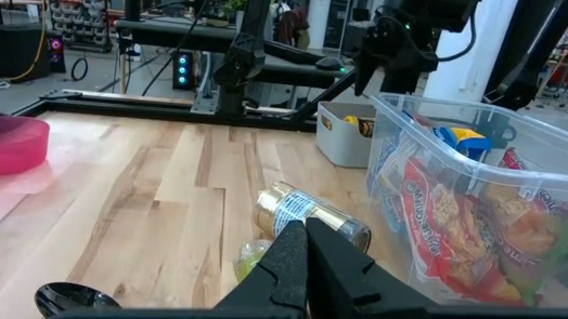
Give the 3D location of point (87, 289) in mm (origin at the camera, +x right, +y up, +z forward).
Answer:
(-147, -97, 250)

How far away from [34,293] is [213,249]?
15.3 centimetres

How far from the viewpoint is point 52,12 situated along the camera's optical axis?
3991mm

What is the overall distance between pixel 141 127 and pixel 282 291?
2.190 feet

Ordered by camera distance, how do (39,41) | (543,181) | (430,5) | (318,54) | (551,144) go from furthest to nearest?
(39,41) → (318,54) → (430,5) → (551,144) → (543,181)

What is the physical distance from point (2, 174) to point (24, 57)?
14.150 ft

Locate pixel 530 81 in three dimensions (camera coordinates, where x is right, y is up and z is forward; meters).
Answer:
(0.484, 0.153, 0.711)

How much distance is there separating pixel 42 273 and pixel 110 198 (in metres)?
0.138

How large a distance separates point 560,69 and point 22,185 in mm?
4993

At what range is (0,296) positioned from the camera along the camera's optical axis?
25.8 cm

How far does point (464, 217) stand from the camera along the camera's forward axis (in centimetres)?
29.5

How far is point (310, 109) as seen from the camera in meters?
0.775

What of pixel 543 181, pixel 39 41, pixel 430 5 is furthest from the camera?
pixel 39 41

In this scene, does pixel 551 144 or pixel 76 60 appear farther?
pixel 76 60

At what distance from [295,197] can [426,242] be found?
129 mm

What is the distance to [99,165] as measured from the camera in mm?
487

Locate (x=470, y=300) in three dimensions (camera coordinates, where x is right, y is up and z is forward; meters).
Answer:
(0.166, -0.126, 0.313)

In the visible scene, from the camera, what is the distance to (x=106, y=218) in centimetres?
37.3

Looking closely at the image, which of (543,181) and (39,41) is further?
(39,41)

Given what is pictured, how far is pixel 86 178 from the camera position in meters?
0.449

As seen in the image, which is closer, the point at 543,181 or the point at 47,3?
the point at 543,181

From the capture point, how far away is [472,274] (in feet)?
0.998

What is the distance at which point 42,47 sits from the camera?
3.827m
